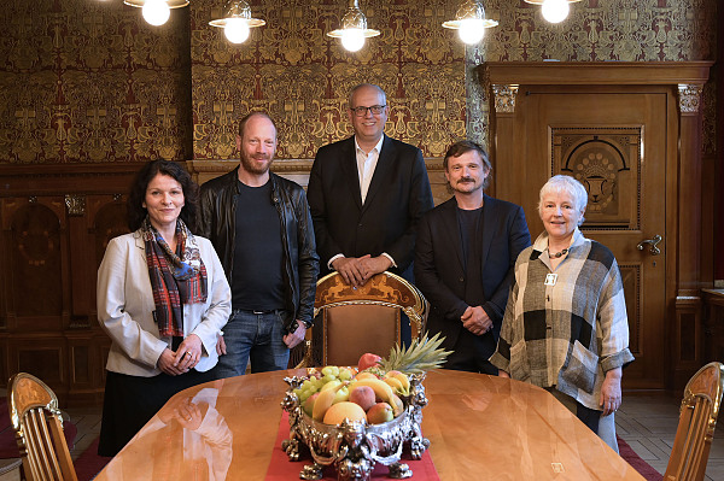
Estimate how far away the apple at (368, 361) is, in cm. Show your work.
Opposite edges: (357, 365), (382, 358)
Real size ≈ 7.0 cm
Size in pixels = √((382 - 357)² + (365 - 358)²) = 26 px
Focal length ≈ 810 px
Distance = focal length × real size / size in pixels = 810 × 7.0 / 26 = 218.1 cm
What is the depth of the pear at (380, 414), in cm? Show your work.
Opposite edges: (366, 413), (393, 413)
Real size ≈ 6.3 cm
Size in pixels = 393 - 366 = 27 px
Distance = focal length × real size / size in pixels = 810 × 6.3 / 27 = 189.0 cm
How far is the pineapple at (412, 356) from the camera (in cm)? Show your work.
Opposite edges: (380, 363), (444, 339)
Real size ≈ 18.0 cm
Size in pixels = √((444 - 380)² + (363 - 339)²) = 68 px
Distance = focal length × real size / size in pixels = 810 × 18.0 / 68 = 214.4 cm
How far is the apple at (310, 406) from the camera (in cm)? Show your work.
Opposite edges: (316, 393), (309, 416)
Real size ≈ 5.9 cm
Size in pixels = √((316 - 309)² + (416 - 393)²) = 24 px
Distance = focal length × real size / size in pixels = 810 × 5.9 / 24 = 199.1 cm
